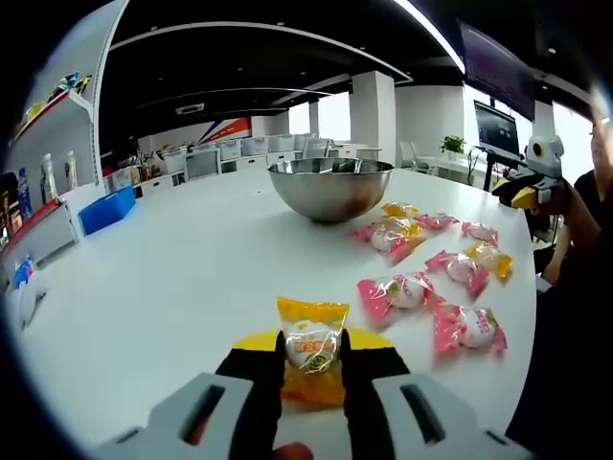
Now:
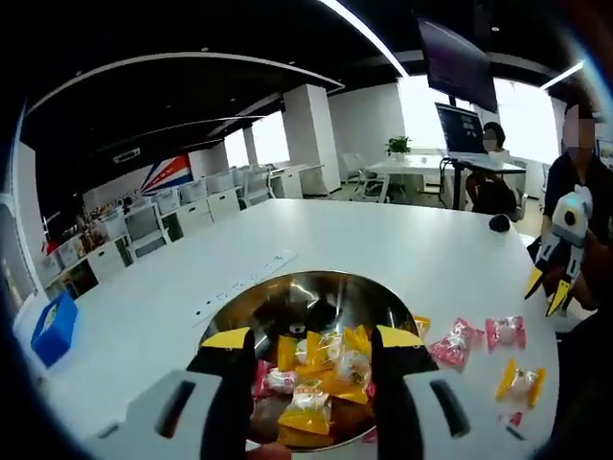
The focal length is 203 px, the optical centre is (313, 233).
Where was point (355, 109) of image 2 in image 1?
[420, 104]
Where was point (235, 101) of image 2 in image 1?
[304, 74]
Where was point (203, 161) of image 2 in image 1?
[265, 126]
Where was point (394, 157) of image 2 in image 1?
[446, 155]
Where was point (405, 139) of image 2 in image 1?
[460, 140]
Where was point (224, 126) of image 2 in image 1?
[291, 96]
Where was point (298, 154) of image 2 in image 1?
[359, 135]
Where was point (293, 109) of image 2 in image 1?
[360, 93]
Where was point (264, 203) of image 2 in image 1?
hidden
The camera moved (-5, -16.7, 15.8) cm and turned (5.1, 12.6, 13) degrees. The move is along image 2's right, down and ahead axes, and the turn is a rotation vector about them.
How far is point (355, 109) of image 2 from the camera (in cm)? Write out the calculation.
Match in image 1: (420, 104)
Lens distortion: too large to triangulate
Depth ≈ 412.0 cm
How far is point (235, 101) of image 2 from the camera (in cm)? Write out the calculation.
Match in image 1: (304, 74)
Lens distortion: too large to triangulate
Depth ≈ 368.6 cm
